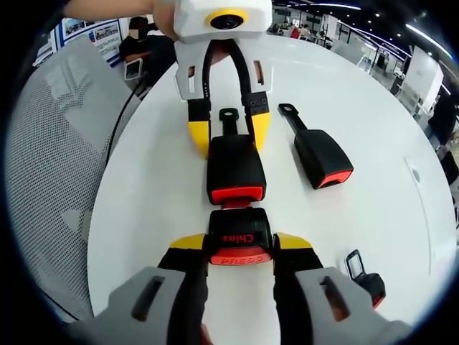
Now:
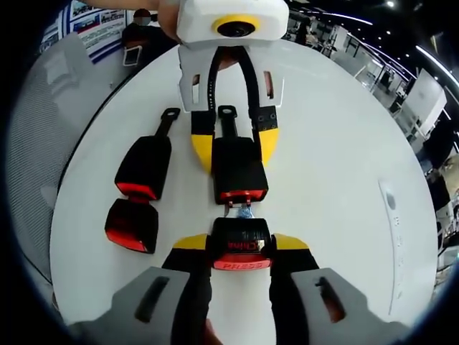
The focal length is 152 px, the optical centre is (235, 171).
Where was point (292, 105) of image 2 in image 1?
[328, 99]
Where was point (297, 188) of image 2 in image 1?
[358, 170]
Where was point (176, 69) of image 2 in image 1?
hidden
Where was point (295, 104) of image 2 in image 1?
[329, 98]
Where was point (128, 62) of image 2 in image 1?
[129, 76]
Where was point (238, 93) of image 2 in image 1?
[281, 90]
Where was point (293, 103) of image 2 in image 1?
[328, 98]
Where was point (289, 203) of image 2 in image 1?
[357, 183]
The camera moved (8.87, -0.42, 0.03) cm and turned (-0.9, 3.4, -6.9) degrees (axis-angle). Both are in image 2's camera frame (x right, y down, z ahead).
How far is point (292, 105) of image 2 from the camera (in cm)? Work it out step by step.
In image 1: (328, 99)
Lens distortion: too large to triangulate
Depth ≈ 27.0 cm
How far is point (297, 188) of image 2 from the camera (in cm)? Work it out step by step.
In image 1: (358, 170)
Lens distortion: too large to triangulate
Depth ≈ 17.5 cm
